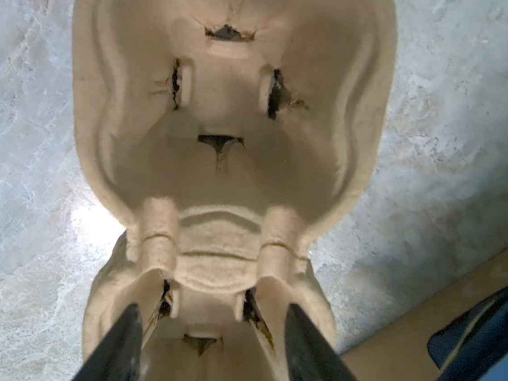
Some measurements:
How does the arm need to move the fingertips, in the gripper frame, to reach the pulp carrier at (230,80)? -> I can touch the pulp carrier at (230,80) with my fingertips by moving 1.0 cm right, 5.1 cm up and 7.4 cm forward.
